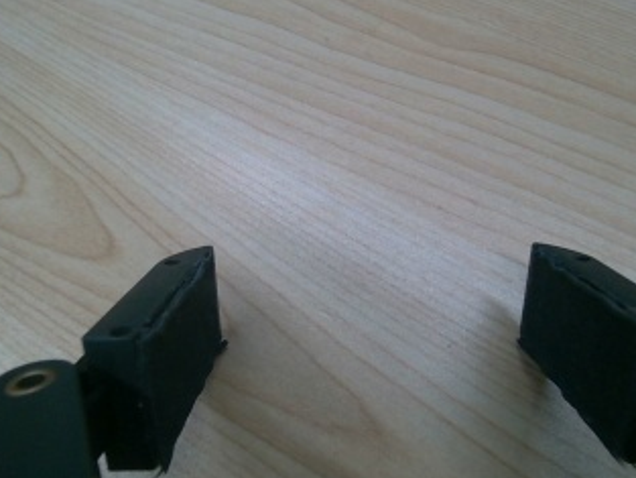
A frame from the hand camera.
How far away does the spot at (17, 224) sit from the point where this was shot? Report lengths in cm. 12.4 cm
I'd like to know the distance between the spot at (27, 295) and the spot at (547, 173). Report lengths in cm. 14.7 cm
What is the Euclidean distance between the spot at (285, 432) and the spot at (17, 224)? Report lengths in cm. 9.2 cm
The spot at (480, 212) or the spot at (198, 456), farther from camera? The spot at (480, 212)
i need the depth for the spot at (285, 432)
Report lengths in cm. 9.7 cm
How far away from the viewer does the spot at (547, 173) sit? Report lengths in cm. 13.0 cm
